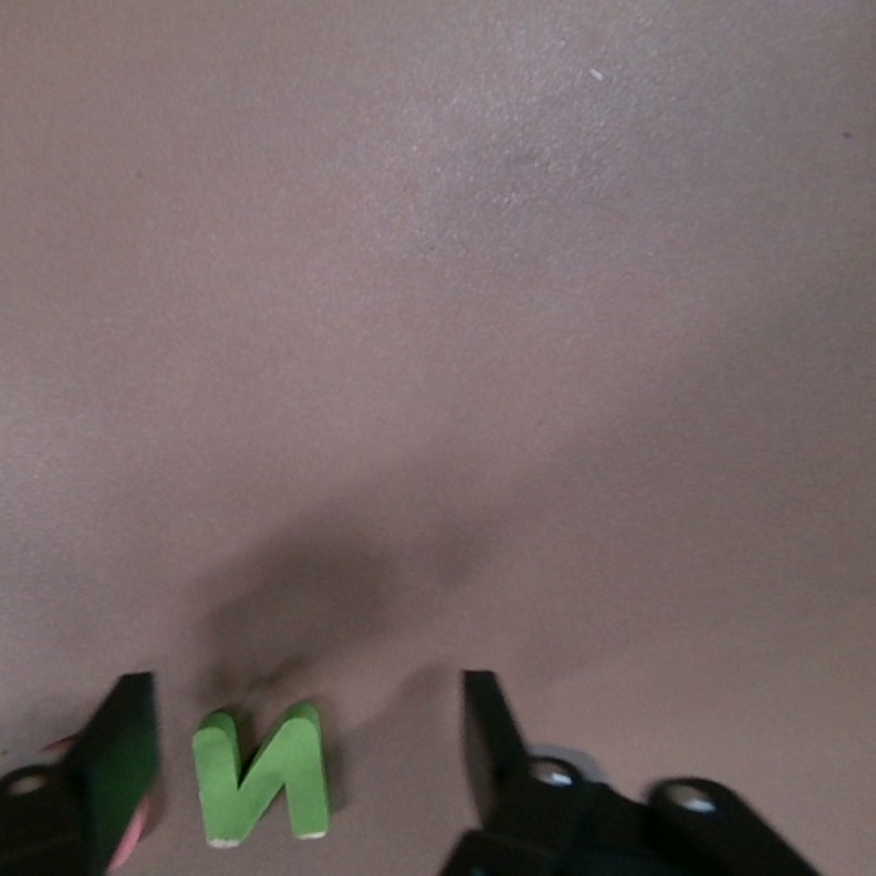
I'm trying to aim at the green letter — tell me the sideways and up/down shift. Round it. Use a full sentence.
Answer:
The horizontal and vertical correction to target the green letter is 1 in to the left and 1 in down.
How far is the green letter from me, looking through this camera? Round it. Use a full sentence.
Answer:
The camera's distance to the green letter comes out to 7 in.
